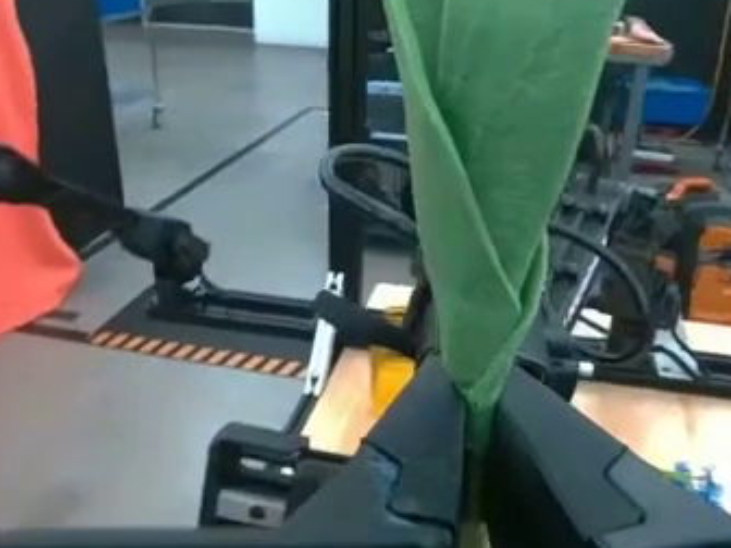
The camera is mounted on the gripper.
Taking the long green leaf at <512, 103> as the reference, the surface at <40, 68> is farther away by 8.6 ft.
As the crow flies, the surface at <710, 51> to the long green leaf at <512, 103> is 14.9 ft.
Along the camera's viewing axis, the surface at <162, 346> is 8.1 ft out.
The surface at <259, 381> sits 7.5 ft from the camera.
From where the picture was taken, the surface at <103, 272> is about 9.9 ft away.
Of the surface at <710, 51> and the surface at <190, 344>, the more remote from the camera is the surface at <710, 51>.
